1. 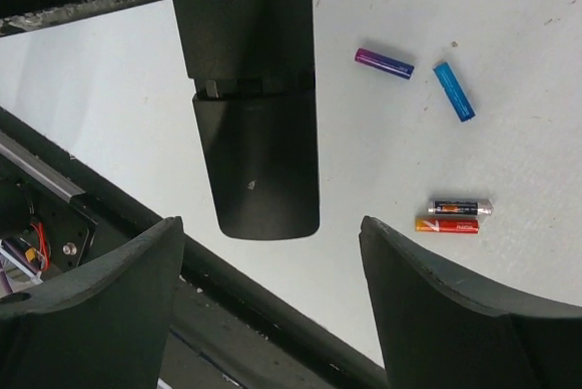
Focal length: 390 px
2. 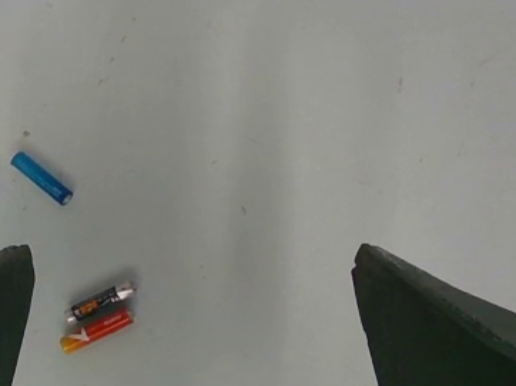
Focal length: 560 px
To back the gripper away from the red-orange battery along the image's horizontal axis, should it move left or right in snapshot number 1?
left
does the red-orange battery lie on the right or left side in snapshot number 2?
left
